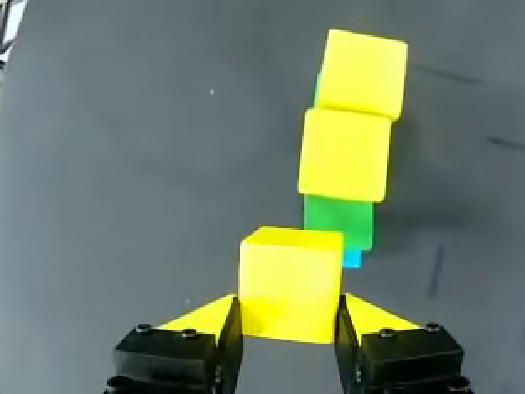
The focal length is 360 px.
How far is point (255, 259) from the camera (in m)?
0.10
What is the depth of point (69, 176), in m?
0.22
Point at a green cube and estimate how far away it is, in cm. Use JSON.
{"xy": [348, 217], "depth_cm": 14.9}
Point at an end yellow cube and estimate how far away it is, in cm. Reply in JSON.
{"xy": [287, 267], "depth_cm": 9.6}
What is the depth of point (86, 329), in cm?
21.6
